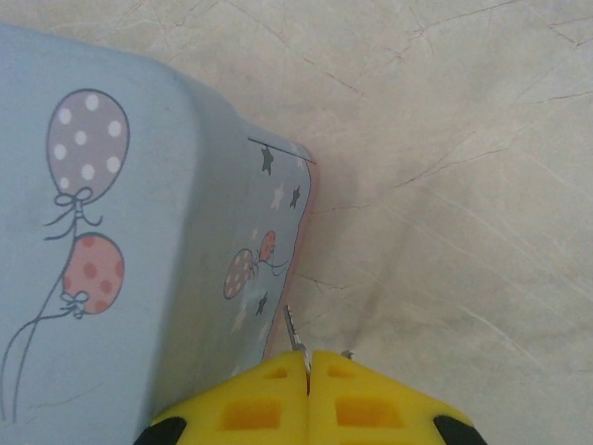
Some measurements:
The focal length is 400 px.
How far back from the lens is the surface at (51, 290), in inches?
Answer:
2.6
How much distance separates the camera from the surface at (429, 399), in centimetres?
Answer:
6.9
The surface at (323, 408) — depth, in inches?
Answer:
2.6
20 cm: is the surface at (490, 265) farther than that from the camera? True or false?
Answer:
False.
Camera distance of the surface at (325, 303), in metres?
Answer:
0.128
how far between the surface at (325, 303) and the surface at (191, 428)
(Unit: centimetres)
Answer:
7.2
